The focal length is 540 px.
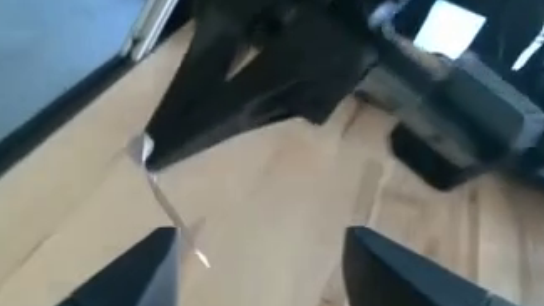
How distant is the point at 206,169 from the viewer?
39.7 centimetres

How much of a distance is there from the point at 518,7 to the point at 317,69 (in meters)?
0.745

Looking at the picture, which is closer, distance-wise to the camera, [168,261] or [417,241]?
[168,261]

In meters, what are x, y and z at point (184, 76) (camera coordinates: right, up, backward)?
(-0.030, 0.026, -0.184)

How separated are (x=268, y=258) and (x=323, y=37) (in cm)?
20.2

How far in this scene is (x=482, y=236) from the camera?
1.485ft

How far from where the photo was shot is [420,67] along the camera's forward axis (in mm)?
198

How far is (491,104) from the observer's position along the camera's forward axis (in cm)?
18.7

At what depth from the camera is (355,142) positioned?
491mm

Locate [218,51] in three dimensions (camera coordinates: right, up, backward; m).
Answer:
(-0.019, 0.035, -0.187)

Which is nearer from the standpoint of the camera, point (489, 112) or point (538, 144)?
point (489, 112)

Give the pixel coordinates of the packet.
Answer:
[146, 149]

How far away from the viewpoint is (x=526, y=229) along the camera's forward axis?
48.2 centimetres

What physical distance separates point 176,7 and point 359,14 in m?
0.358

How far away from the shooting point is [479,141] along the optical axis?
0.632ft

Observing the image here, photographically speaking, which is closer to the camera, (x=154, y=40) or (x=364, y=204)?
(x=364, y=204)

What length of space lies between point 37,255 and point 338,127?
294 mm

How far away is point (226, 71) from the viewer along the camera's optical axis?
0.187 meters
